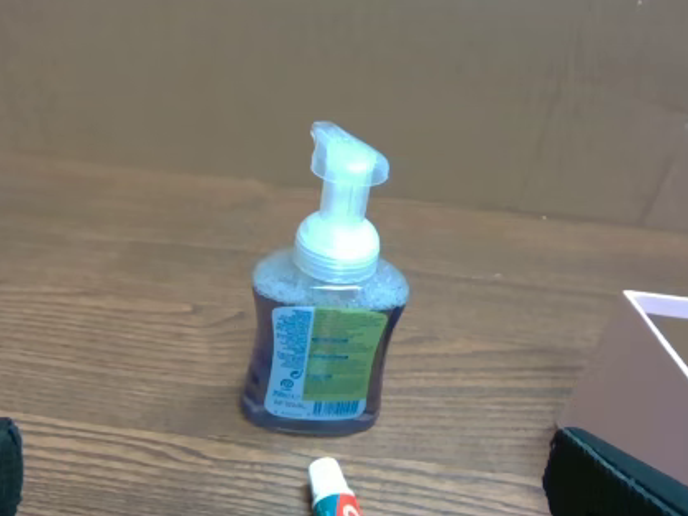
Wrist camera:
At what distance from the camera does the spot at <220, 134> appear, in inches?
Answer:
In this image, the depth of the spot at <220, 134> is roughly 23 in.
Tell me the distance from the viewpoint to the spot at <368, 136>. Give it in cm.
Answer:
Looking through the camera, the spot at <368, 136> is about 59 cm away.
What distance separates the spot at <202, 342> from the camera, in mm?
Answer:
From the viewpoint of this photo, the spot at <202, 342> is 367 mm away.
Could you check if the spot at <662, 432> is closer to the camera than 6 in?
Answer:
no
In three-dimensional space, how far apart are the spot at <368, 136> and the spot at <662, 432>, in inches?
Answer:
The distance from the spot at <368, 136> to the spot at <662, 432> is 16 in.
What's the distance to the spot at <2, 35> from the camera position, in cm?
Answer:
The spot at <2, 35> is at a depth of 52 cm.
